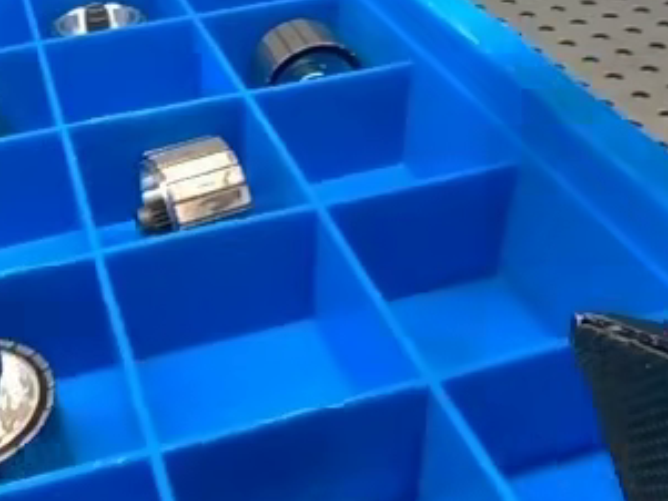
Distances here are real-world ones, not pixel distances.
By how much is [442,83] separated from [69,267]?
0.11 m

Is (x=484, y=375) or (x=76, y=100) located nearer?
(x=484, y=375)

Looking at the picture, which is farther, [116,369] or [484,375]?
[116,369]

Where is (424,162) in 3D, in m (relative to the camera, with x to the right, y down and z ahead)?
(0.025, -0.025, 0.256)

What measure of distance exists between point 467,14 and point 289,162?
6.4 cm

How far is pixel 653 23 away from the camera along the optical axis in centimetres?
35.3

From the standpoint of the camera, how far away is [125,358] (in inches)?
6.39

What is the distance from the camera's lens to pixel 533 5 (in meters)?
0.36

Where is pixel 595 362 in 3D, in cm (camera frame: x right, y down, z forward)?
(3.0, 1.3, 10.6)

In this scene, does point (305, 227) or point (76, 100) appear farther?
point (76, 100)

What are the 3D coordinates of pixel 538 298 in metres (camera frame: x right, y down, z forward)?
(0.047, 0.011, 0.217)

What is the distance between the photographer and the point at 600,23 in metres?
0.35

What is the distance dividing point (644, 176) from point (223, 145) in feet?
0.32

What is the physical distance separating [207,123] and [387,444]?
0.11 metres

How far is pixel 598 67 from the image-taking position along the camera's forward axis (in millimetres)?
327

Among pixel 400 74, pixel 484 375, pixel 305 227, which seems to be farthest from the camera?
pixel 400 74

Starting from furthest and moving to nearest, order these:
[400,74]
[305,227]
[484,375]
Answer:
[400,74] > [305,227] > [484,375]

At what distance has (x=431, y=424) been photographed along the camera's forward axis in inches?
6.42

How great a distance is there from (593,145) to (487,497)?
77 mm

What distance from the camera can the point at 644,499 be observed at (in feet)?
0.32

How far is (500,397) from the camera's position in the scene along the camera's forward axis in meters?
0.17

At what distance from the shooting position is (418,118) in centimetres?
25.4

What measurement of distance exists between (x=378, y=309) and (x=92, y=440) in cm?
6.8
